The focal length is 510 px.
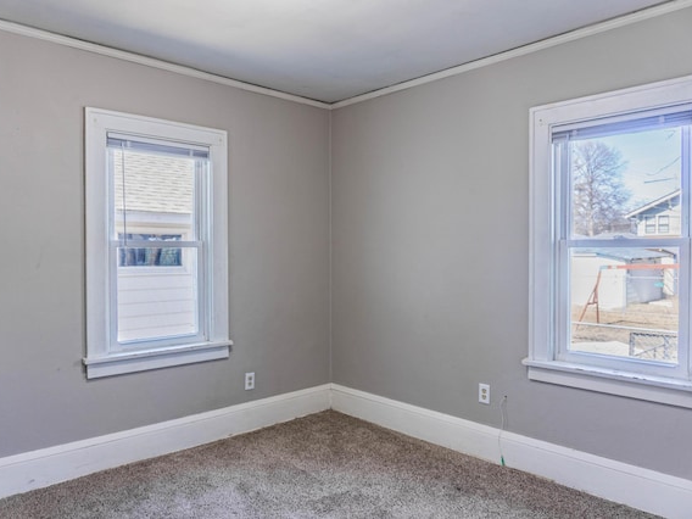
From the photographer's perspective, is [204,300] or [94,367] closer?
[94,367]

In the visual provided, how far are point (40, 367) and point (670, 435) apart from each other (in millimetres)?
3192

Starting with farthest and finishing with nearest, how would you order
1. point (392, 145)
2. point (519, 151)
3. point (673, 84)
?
point (392, 145), point (519, 151), point (673, 84)

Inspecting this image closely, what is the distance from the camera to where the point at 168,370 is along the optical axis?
3.16 m

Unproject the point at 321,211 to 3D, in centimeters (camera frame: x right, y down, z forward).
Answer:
(-20, -38, 402)

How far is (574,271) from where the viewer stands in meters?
2.83

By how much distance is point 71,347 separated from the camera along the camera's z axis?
277 cm

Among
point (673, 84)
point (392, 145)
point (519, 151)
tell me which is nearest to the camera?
point (673, 84)

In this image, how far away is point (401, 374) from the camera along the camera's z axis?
3604mm

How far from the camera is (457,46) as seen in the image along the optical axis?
2918 mm

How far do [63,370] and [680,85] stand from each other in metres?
3.43

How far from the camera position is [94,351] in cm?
282

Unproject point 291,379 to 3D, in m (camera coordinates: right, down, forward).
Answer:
(-0.41, 0.91, 3.84)

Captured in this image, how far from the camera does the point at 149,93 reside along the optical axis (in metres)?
3.06

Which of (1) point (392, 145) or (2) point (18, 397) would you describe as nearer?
(2) point (18, 397)

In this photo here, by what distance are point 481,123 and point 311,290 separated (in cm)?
175

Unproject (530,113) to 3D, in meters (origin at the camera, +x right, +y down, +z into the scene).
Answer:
(1.05, -0.83, 2.91)

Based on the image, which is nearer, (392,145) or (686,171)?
(686,171)

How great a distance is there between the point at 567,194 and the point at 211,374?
8.07 feet

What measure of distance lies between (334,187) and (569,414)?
2310 mm

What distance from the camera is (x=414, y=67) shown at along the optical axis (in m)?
3.25

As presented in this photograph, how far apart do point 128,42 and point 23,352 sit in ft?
5.85

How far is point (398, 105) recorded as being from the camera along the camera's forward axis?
3.59 meters
